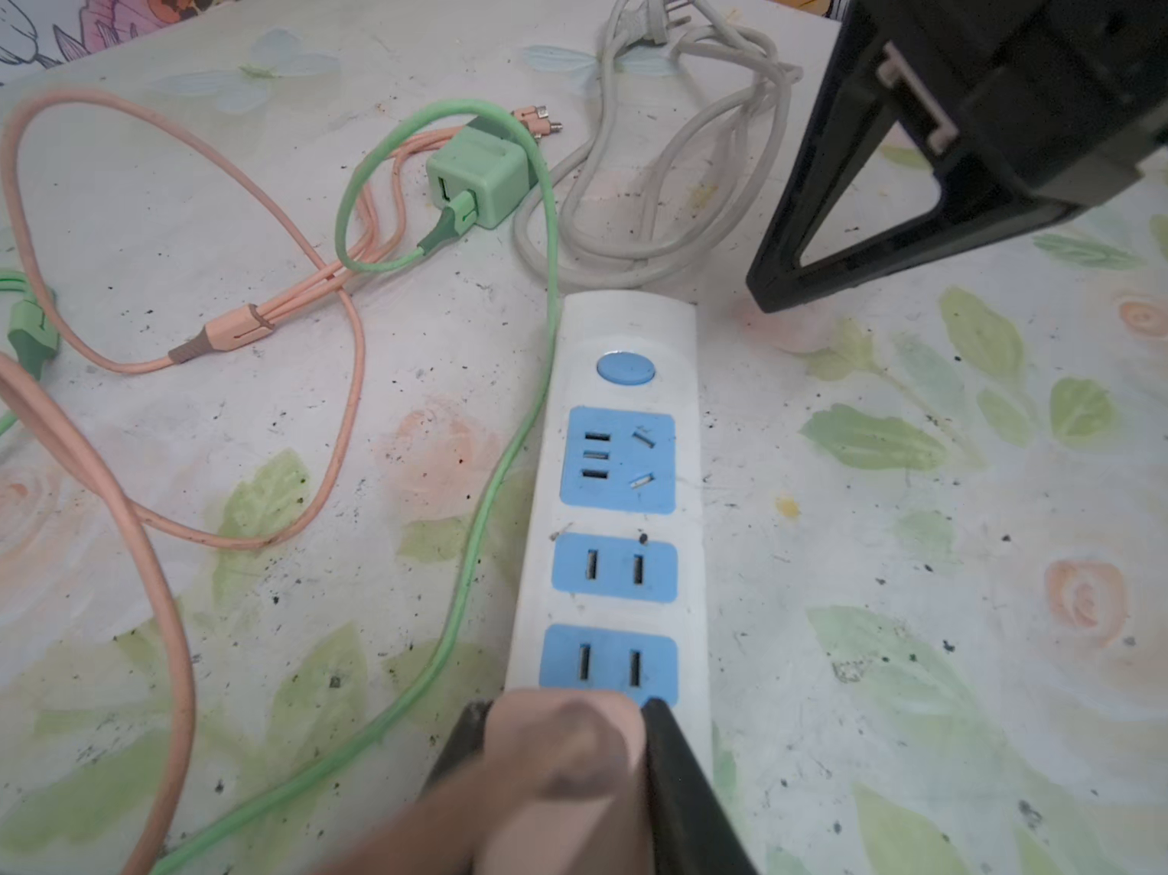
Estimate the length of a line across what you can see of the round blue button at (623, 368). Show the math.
Actual size ≈ 2.0 cm
Edge pixels: (596, 368), (655, 368)
Size in pixels = 655 - 596 = 59 px
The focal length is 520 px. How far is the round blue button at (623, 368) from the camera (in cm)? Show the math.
Distance from the camera = focal length × actual size / size in pixels = 520 × 2.0 / 59 = 17.6 cm
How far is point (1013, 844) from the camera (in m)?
0.135
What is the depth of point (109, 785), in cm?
14.0
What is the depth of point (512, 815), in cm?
7.4
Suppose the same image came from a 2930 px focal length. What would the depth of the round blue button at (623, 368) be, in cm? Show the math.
Distance from the camera = focal length × actual size / size in pixels = 2930 × 2.0 / 59 = 99.3 cm
